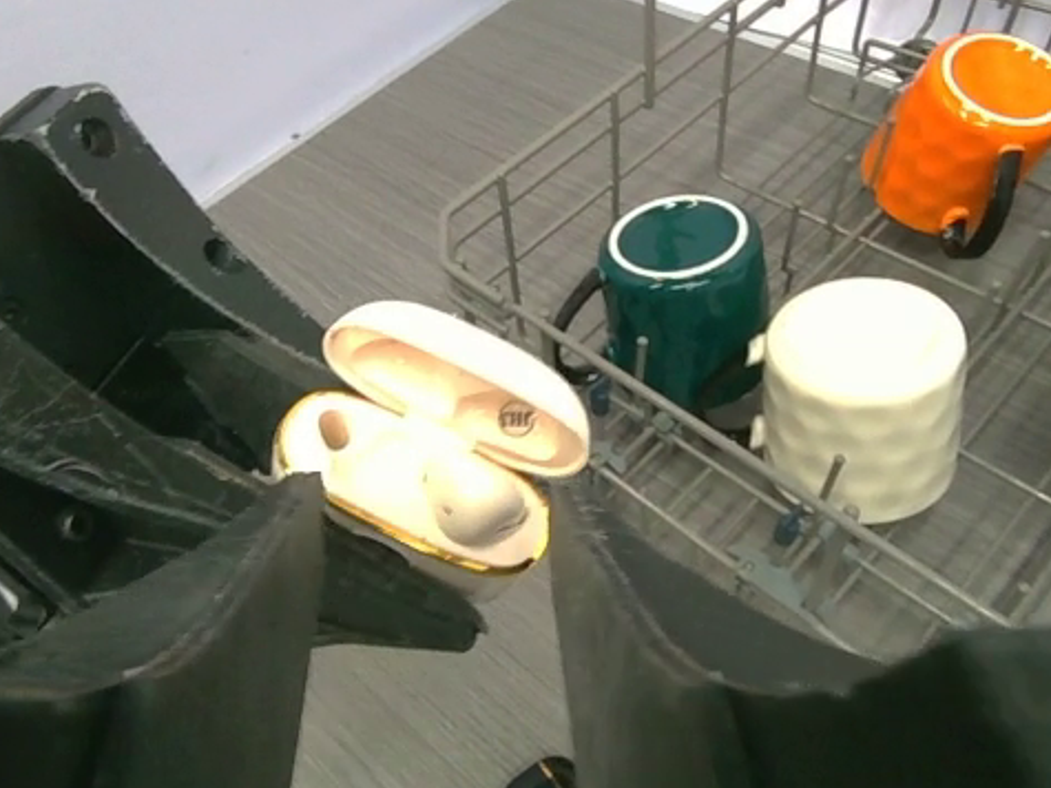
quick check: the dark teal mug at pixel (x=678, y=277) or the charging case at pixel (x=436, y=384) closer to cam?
the charging case
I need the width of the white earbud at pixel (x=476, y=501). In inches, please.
about 0.6 in
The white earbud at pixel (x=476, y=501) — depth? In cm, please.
about 14.8 cm
